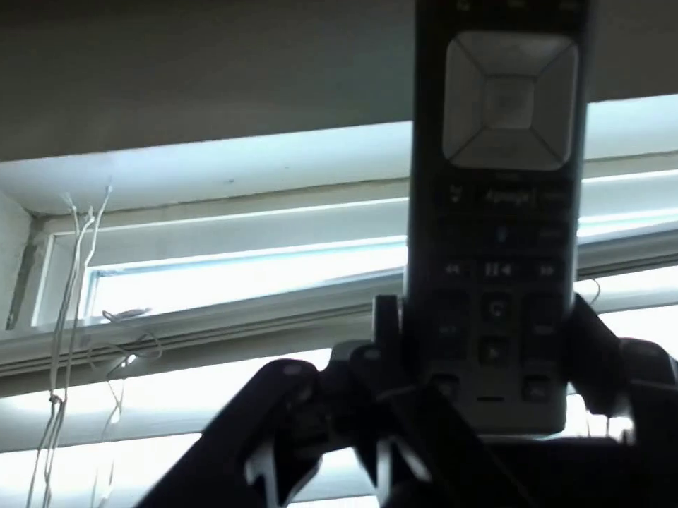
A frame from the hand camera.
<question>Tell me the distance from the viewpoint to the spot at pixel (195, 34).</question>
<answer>Approximately 41.6 cm.</answer>
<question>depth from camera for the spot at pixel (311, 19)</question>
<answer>Depth: 40.5 cm.</answer>
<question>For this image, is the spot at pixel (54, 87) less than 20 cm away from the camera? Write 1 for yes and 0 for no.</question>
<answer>0</answer>
